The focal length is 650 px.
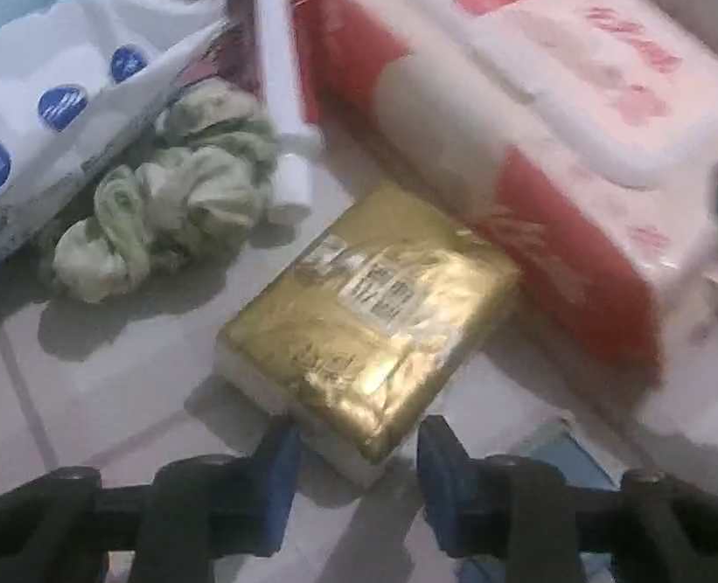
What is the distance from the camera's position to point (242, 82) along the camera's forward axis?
24.5 cm

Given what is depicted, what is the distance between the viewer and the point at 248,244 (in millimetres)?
211

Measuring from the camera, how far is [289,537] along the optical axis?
16.3 cm

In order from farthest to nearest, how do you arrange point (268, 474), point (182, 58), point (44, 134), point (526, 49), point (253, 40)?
1. point (253, 40)
2. point (526, 49)
3. point (182, 58)
4. point (44, 134)
5. point (268, 474)

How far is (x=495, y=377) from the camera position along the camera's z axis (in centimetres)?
19.3

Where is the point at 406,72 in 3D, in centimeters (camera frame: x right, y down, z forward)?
(1.5, -7.0, 20.1)

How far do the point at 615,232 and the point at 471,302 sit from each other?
4.4cm

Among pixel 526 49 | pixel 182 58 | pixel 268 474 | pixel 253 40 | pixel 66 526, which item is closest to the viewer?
pixel 66 526

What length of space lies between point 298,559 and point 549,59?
0.167 meters

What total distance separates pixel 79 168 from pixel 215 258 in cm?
5.6

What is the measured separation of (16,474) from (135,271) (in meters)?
0.070

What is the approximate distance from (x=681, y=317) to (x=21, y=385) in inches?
7.84

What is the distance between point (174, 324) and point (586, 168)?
0.431ft

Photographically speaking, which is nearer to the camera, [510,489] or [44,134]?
[510,489]

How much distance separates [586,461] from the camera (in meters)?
0.175

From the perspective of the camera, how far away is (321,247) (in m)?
0.180

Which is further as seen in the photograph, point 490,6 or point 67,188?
point 490,6

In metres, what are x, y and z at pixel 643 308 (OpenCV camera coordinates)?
(0.077, 0.005, 0.165)

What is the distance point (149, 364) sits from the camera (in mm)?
188

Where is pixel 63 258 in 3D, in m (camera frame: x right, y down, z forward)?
(-0.081, -0.009, 0.168)

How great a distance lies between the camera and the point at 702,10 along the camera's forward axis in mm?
214

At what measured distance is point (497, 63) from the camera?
0.193 meters

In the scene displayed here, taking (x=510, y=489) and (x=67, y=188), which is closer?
(x=510, y=489)
